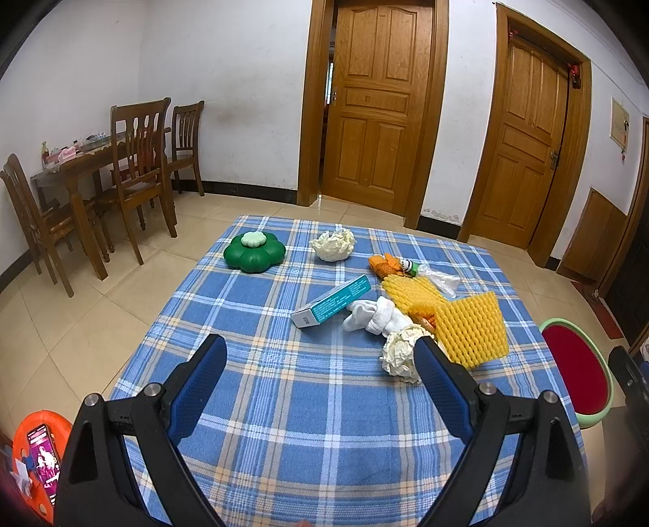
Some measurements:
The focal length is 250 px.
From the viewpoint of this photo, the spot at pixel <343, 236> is 0.38 m away.
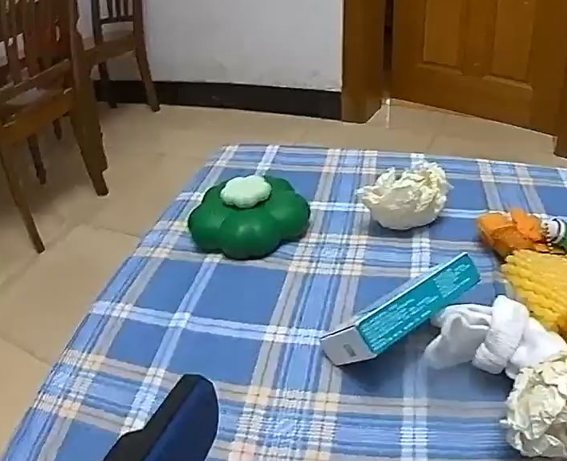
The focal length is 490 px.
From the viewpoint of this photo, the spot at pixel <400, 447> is 0.22 m away.
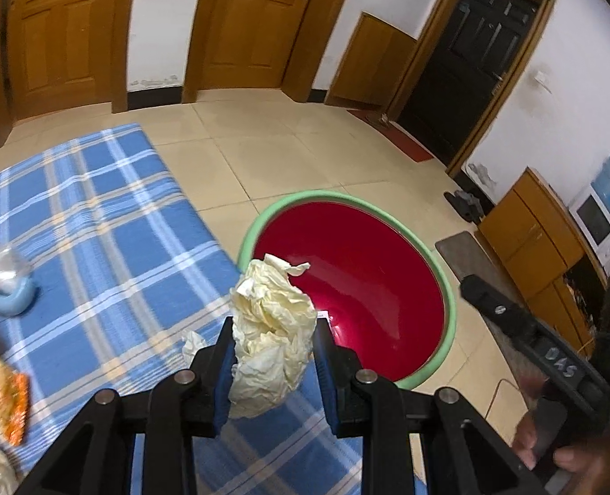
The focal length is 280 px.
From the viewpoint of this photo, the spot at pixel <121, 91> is 1.12 m away.
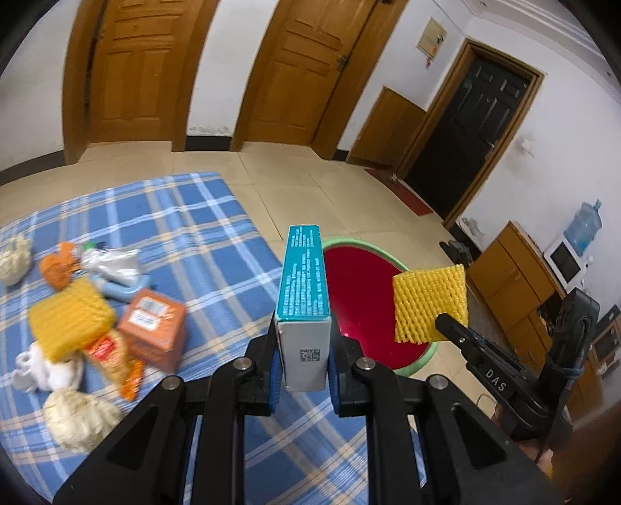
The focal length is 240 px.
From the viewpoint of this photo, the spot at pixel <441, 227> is 2.09 m away.
